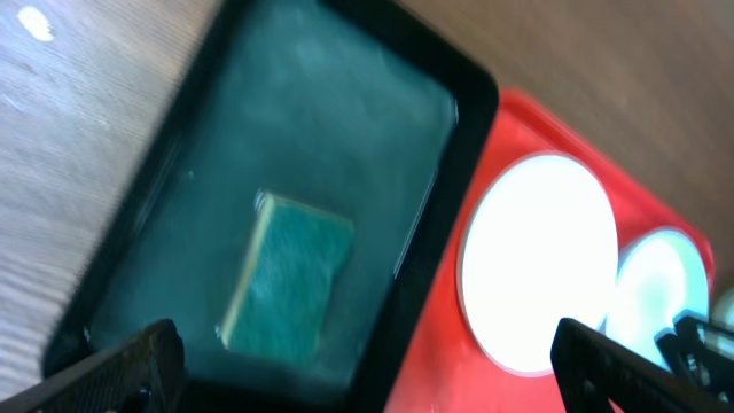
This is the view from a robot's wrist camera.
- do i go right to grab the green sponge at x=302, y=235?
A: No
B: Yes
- A: No
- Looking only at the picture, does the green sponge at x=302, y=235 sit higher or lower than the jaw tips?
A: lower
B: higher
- B: higher
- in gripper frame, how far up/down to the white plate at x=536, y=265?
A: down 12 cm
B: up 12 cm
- A: down 12 cm
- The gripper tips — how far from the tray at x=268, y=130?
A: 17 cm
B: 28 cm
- A: 17 cm
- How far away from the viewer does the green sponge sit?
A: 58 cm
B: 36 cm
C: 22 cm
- C: 22 cm
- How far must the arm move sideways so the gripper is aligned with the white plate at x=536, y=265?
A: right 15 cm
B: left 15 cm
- A: right 15 cm
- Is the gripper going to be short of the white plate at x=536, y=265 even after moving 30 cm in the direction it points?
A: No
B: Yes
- A: No
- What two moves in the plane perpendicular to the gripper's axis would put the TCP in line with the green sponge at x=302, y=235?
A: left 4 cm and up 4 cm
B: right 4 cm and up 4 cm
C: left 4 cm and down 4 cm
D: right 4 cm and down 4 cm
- C: left 4 cm and down 4 cm
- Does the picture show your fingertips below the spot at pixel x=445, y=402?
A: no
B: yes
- A: no
